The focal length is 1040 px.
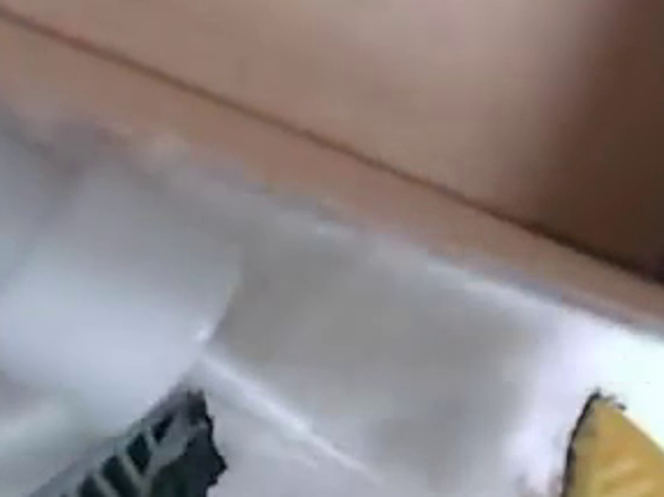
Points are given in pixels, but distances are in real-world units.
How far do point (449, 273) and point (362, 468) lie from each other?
27mm

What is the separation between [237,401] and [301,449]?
0.011 m

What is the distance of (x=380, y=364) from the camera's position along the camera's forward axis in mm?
132

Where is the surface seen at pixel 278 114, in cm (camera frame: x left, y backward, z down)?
(0.6, -12.3, -1.6)

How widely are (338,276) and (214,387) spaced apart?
2.1 cm

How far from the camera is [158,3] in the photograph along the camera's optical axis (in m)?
0.117

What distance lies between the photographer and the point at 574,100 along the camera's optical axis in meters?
0.133

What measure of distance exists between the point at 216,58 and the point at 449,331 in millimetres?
45

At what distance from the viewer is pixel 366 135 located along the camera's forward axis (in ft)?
0.413

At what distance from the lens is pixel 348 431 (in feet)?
0.436

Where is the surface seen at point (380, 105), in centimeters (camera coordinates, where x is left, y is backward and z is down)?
(-0.6, -12.6, -1.7)

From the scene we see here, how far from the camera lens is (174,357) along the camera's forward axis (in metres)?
0.117

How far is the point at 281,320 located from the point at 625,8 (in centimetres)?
5.8

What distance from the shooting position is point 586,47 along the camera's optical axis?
13.3 cm

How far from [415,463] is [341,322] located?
21mm

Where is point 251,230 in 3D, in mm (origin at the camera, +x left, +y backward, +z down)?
(10, -126, -2)

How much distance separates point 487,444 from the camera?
0.136 meters

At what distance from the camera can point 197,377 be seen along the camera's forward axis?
4.97 inches
